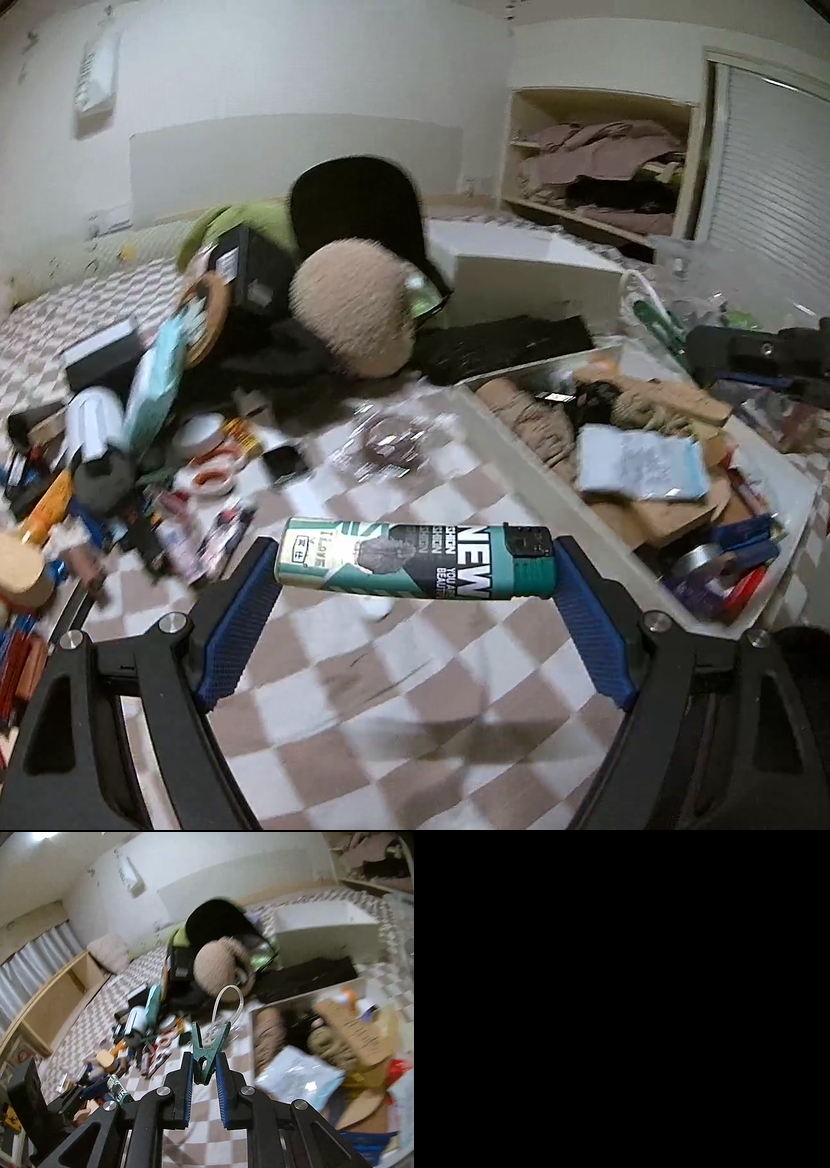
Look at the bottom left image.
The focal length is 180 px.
Of the two, the green clothes peg at pixel (208, 1051) and pixel (140, 972), which one is farther back?
=> pixel (140, 972)
How far away from the viewer does pixel (269, 998) sit, in metres? No need to be exact.
=> 0.36
depth from camera for pixel (106, 1030)
Answer in metres. No need to be exact.
=> 0.62
How far is pixel (269, 998) away from the green clothes peg at pixel (208, 1051), in metres? No need to be exact.
=> 0.27
I'd like to know the distance between pixel (107, 977) and pixel (243, 936). Answer in metres. No need to be exact.
=> 1.08
Pixel (316, 1079) nearer to the lens than pixel (147, 886)? (yes/no)
=> yes
Which of these two is further from the camera: pixel (107, 977), pixel (243, 936)?
=> pixel (107, 977)
